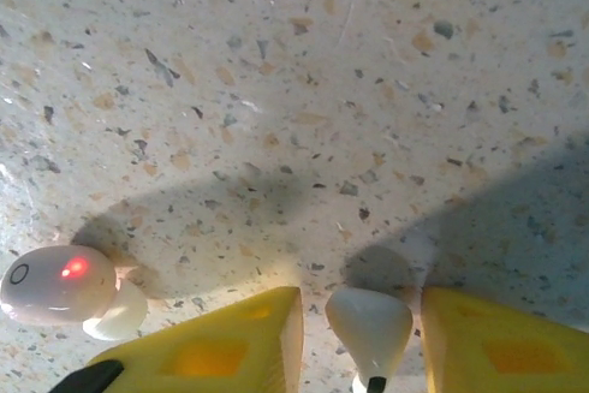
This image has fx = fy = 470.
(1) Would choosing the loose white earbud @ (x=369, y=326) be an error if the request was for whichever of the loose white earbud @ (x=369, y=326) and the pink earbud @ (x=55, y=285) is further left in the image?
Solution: yes
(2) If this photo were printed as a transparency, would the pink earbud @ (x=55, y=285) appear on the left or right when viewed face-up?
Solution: left
